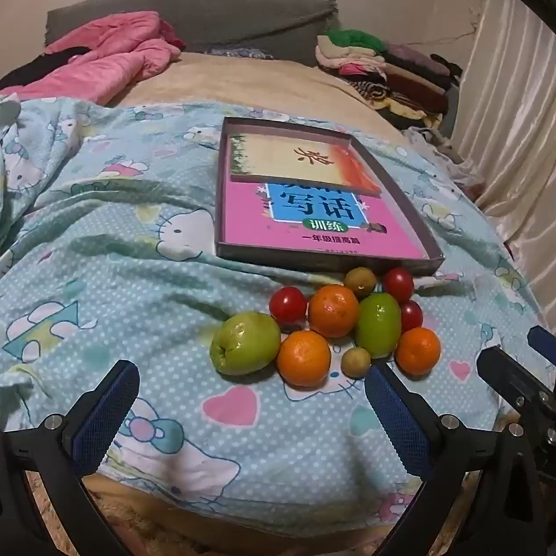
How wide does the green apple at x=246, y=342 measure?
4.8 centimeters
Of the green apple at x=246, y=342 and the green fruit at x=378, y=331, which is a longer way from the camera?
the green fruit
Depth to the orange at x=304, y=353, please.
17.1 centimeters
